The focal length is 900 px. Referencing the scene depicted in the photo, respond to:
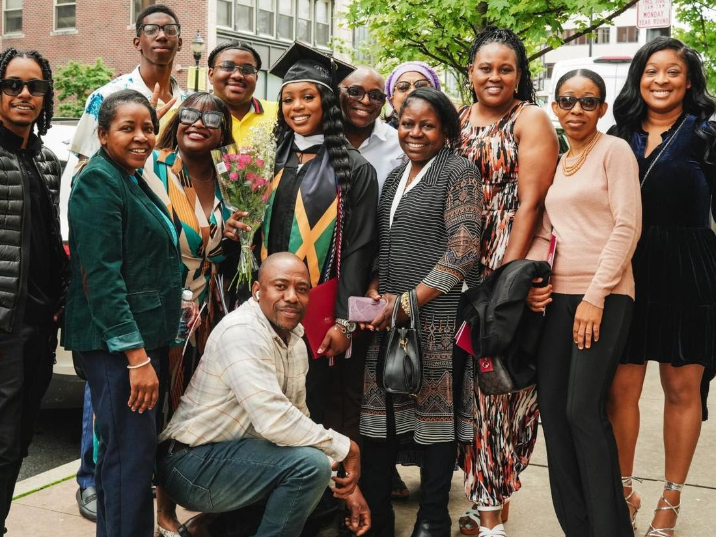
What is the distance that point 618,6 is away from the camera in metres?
10.0

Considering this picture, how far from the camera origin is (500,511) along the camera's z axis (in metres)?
4.04

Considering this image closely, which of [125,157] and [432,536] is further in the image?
[432,536]

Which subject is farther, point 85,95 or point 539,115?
point 85,95

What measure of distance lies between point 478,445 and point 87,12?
3029 cm

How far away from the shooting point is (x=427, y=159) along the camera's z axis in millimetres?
3958

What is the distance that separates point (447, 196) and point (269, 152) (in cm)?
79

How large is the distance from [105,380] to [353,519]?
120cm

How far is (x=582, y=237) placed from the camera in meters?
3.71

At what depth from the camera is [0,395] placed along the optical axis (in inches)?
129

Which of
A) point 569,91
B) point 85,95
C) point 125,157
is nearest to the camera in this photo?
point 125,157

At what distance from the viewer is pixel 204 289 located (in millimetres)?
3892

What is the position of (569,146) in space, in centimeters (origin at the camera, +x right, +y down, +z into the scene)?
(92, -53, 390)

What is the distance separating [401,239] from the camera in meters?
3.93

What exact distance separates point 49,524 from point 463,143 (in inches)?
103

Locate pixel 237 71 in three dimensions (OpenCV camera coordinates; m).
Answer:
(-0.60, -0.98, 4.44)

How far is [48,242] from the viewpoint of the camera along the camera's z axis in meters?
3.48

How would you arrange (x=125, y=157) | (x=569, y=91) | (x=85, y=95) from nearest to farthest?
1. (x=125, y=157)
2. (x=569, y=91)
3. (x=85, y=95)

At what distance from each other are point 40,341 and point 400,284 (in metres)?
1.51

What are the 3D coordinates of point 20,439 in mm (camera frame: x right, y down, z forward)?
(-1303, 661, 3423)

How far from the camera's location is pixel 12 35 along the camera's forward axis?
1274 inches

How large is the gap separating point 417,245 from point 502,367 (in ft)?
2.09
